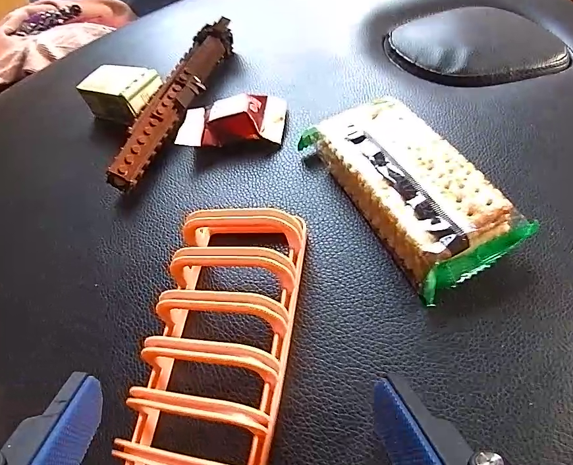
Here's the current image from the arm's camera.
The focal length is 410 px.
**Is the distance from the camera to pixel (x=319, y=76) greater than the distance to pixel (x=137, y=266)?**
Yep

**Is pixel (x=112, y=269) nearer than 40 cm to the camera or not?**
Yep

**What is the distance between pixel (x=112, y=269) and pixel (x=319, y=76), measured point to point? (in centimeters)**
17.7 cm

**Pick the nearer of pixel (x=431, y=159) and pixel (x=157, y=417).**
Pixel (x=157, y=417) is closer to the camera.

**What distance is pixel (x=287, y=146) from the camera at? (in centimeters)**
Estimated at 21.6 cm.

**does pixel (x=416, y=177) sit further than 40 cm away from the lens**
Nope

**For the log: distance between pixel (x=416, y=177) and pixel (x=287, y=146)? (in centimeters)**
Looks like 8.1 cm.

**How far is it from pixel (x=431, y=159) over to pixel (x=137, y=266)? (in centimeters)**
Straight line: 14.3 cm.

